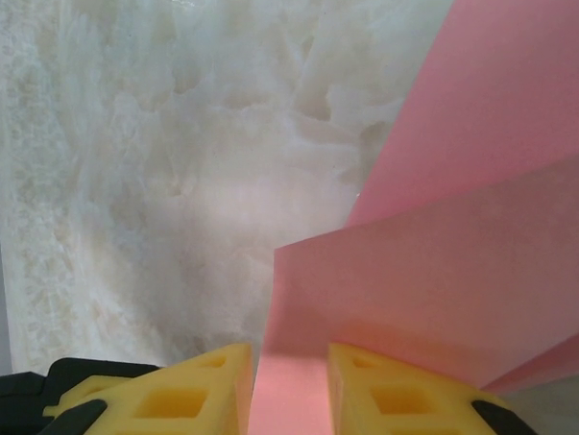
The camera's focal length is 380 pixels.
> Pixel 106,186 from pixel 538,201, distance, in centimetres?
Somewhere around 22.0 centimetres.
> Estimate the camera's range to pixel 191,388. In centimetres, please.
That's 6.9 centimetres.
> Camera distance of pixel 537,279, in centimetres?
Somewhere near 7.3 centimetres.
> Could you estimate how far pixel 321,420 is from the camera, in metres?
Roughly 0.115 metres from the viewpoint.
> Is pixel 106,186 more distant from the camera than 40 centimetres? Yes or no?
No.
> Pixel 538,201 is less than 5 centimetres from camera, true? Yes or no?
No.
